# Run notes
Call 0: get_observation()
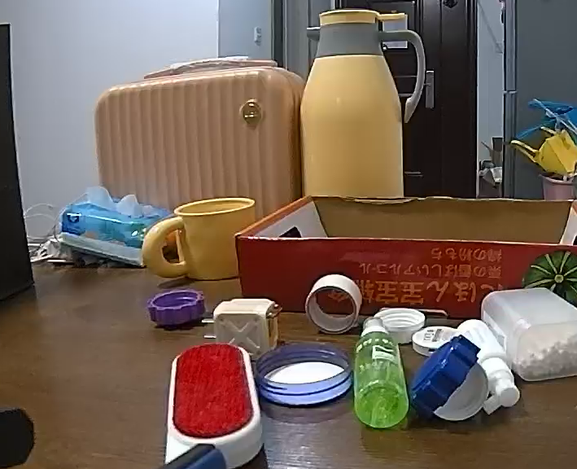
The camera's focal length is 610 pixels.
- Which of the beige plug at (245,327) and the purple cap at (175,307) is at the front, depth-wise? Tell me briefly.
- Looks like the beige plug.
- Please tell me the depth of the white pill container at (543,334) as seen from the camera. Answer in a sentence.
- I'd estimate 14.8 inches.
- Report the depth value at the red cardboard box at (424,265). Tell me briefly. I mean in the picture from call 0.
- 19.8 inches from the camera.
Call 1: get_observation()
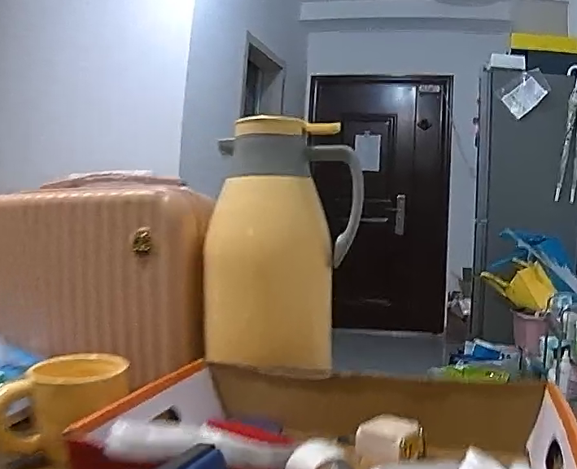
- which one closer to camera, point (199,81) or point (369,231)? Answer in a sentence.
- I'd say point (199,81).
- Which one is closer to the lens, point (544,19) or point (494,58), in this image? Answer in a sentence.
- Point (494,58) is nearer the lens.
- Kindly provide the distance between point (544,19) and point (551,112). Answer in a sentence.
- The distance is about 38.6 inches.
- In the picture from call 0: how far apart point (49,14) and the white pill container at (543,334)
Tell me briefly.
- Roughly 143.1 inches.
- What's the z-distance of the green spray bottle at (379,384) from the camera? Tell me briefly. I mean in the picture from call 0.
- Close to 13.5 inches.
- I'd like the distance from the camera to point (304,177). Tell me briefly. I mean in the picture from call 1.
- Roughly 25.2 inches.
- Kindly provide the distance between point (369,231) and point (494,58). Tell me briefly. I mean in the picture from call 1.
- Roughly 82.6 inches in a straight line.
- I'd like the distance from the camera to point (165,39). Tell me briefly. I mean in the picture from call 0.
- Somewhere near 122.1 inches.
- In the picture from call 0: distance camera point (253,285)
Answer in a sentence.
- I'd say 22.2 inches.
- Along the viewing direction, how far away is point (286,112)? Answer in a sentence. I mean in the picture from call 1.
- The camera is 179.4 inches from point (286,112).
